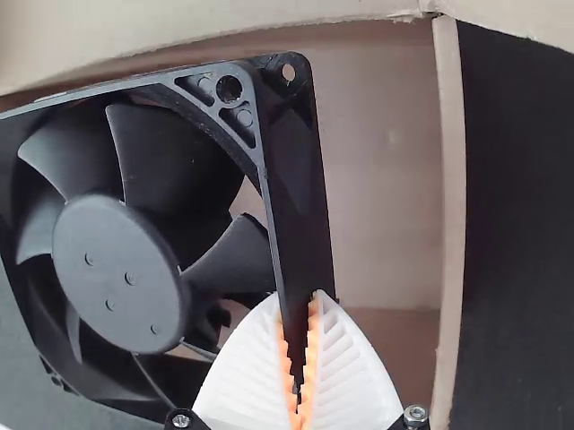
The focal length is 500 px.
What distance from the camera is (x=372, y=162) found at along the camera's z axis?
0.729 ft

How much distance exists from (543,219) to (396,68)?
95 mm

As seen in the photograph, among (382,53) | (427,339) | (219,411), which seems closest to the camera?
(219,411)

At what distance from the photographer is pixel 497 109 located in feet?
0.630

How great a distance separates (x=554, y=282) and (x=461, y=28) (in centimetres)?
12.5

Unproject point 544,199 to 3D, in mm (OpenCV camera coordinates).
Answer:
(113, -12, 195)

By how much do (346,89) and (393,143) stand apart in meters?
0.032

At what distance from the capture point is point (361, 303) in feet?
0.815

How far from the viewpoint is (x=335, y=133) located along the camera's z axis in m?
0.224

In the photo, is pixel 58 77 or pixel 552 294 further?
pixel 552 294

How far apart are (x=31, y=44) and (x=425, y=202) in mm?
182

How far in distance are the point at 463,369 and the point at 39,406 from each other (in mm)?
371

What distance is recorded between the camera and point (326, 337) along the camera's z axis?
128mm

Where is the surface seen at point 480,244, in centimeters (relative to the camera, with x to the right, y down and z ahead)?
(8.5, 0.8, 21.1)

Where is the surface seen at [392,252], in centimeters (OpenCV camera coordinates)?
(4.7, 1.3, 23.3)

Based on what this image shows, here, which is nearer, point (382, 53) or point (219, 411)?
point (219, 411)

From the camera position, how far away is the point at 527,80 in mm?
183

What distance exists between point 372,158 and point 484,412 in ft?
0.493

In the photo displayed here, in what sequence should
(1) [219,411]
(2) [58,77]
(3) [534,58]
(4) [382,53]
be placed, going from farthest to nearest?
1. (4) [382,53]
2. (3) [534,58]
3. (2) [58,77]
4. (1) [219,411]

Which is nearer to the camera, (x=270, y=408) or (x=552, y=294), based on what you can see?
(x=270, y=408)

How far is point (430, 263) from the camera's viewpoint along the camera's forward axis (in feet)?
0.748

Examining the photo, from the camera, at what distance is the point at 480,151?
7.86 inches

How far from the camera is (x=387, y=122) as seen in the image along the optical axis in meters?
0.213
